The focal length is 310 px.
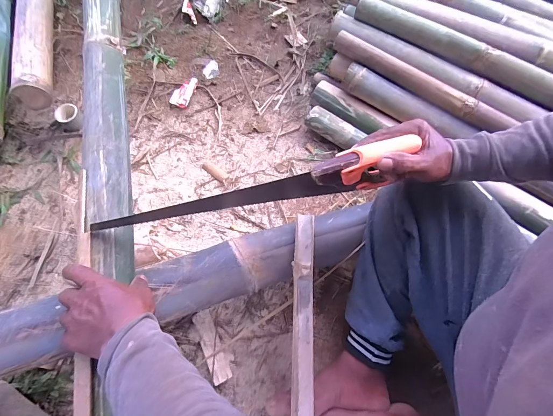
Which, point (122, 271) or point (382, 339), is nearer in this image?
point (122, 271)

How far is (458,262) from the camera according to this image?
433 mm

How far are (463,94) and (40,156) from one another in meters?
1.02

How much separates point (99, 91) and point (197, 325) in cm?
45.7

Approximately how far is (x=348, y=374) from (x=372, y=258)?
207mm

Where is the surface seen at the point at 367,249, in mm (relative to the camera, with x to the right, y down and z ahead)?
(160, 72, 540)

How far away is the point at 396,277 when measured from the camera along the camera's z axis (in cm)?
49.8

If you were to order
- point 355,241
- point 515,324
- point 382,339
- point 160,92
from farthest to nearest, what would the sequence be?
point 160,92 > point 355,241 > point 382,339 > point 515,324

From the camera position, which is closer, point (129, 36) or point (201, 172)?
point (201, 172)

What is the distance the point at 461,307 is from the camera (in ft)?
1.39

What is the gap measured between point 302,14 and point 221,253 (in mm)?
835

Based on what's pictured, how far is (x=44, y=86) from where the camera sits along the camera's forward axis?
2.198 feet

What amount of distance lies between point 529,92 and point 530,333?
65.2 centimetres

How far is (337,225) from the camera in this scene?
567 millimetres

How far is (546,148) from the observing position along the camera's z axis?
36.1 cm

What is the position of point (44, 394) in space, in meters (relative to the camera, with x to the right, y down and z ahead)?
(-0.425, 0.341, 0.562)

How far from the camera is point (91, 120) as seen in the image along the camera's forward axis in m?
0.50

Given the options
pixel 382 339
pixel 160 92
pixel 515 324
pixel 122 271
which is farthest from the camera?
pixel 160 92

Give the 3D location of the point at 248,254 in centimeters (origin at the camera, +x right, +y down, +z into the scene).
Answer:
(-4.6, 7.7, 51.3)

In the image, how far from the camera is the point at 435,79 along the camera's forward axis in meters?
0.67

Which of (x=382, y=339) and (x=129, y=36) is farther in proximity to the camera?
(x=129, y=36)

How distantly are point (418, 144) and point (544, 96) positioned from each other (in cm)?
48.0

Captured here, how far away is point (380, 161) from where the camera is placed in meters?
0.38
